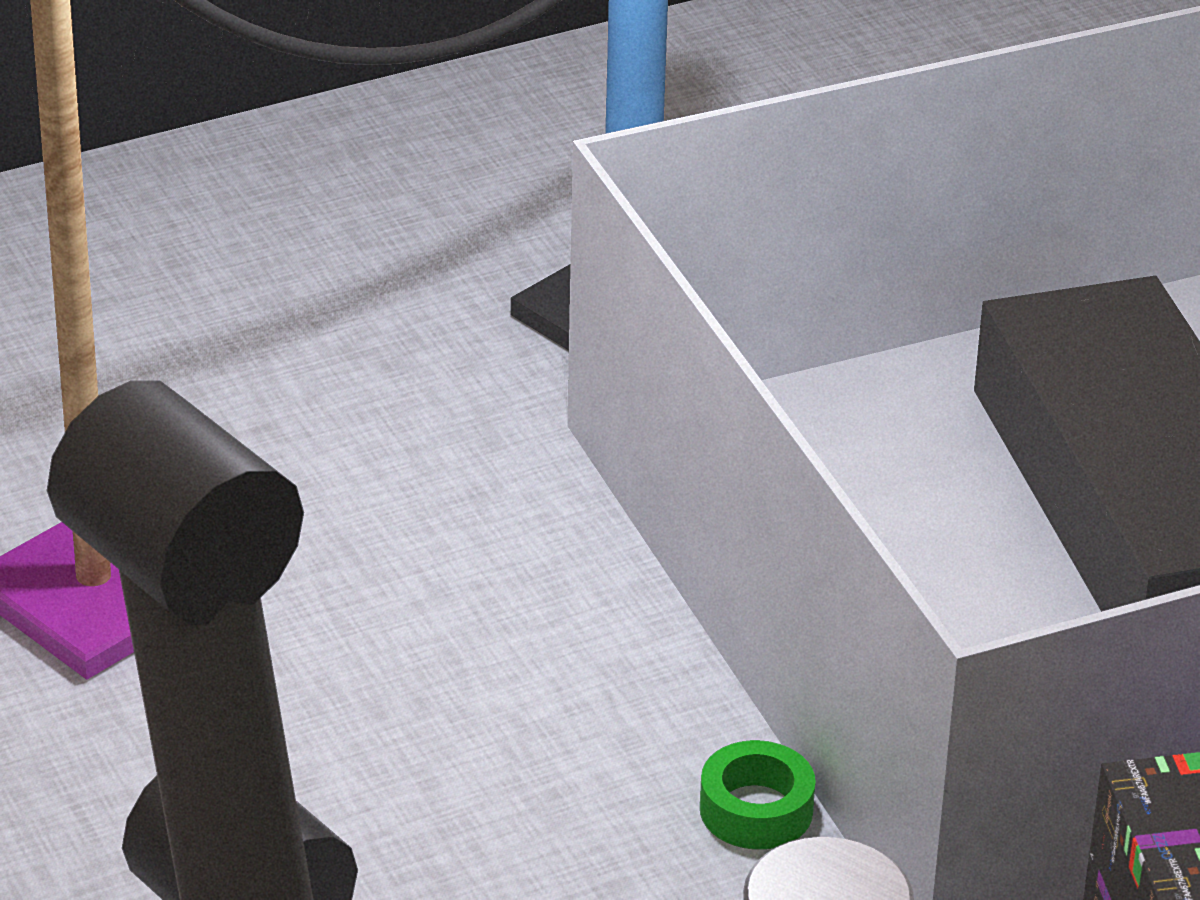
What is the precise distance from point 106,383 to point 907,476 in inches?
15.97

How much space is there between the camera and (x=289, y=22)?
85.36 inches

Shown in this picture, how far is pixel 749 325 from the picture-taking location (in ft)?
6.473

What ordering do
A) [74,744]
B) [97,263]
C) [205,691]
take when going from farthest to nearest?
[97,263]
[74,744]
[205,691]

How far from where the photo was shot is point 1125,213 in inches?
79.96

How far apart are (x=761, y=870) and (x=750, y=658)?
275mm

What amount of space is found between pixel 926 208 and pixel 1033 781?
0.423 m

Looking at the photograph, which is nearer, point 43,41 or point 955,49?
point 43,41

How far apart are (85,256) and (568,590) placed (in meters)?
0.294

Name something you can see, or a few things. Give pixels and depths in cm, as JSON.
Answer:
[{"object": "box", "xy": [1103, 427], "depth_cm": 187.9}]

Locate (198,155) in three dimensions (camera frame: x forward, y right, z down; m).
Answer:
(2.154, -0.219, -0.161)

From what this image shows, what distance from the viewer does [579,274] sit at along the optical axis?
190.0cm

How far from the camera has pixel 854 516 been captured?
1647mm

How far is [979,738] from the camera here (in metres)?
1.610

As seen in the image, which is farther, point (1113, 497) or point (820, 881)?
point (1113, 497)

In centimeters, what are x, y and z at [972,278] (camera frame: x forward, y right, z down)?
(201.5, 19.0, -8.8)

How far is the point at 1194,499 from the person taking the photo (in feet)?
6.027

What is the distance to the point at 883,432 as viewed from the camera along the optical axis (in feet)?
6.450
